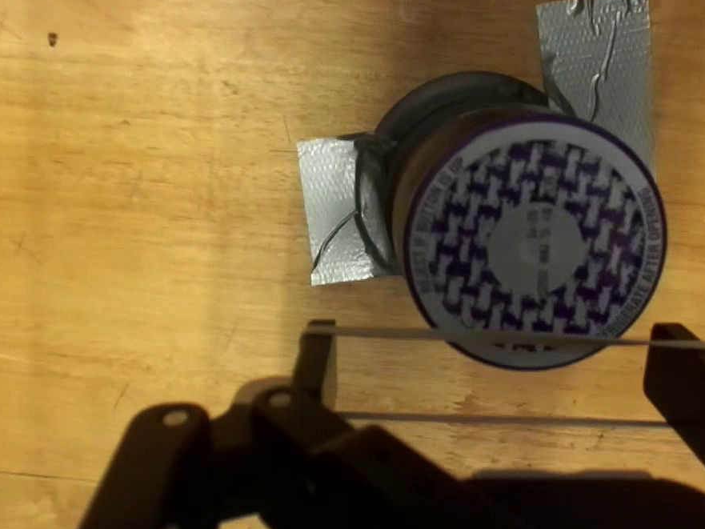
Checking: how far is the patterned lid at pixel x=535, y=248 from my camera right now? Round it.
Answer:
Roughly 15 centimetres.
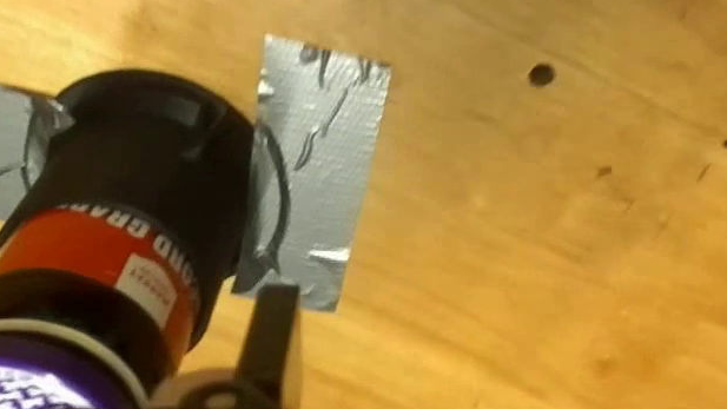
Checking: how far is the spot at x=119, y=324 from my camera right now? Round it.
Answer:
Roughly 26 centimetres.
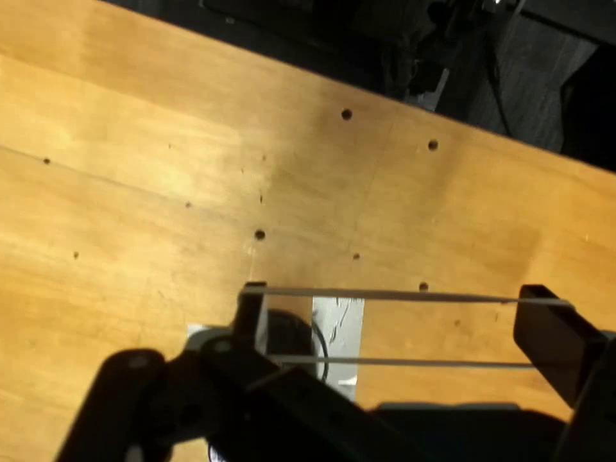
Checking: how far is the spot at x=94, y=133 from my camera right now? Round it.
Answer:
Roughly 41 centimetres.
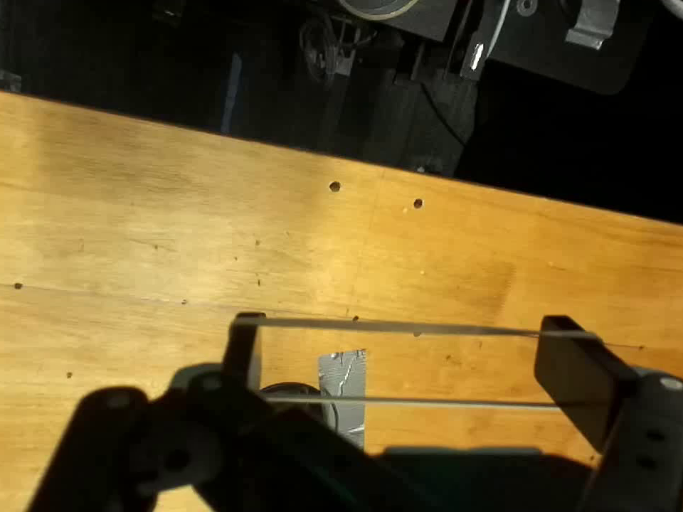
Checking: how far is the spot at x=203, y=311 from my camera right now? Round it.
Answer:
Roughly 44 centimetres.
